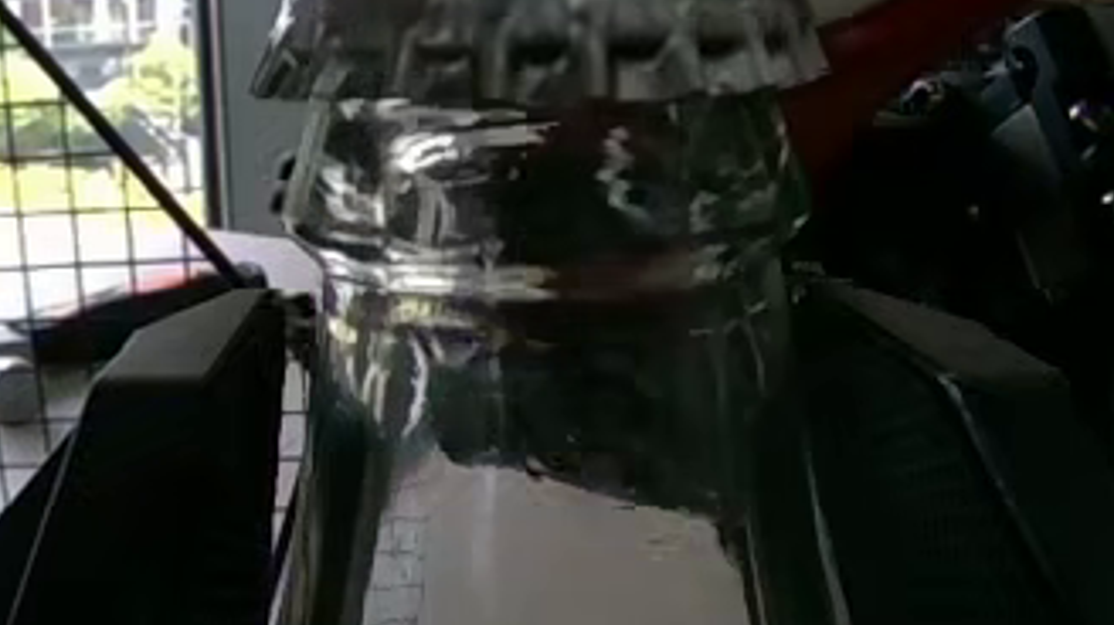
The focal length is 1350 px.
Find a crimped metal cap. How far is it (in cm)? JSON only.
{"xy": [579, 22], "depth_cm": 7.5}
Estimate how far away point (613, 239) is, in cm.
7.8
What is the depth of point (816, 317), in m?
0.09
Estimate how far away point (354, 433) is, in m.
0.08
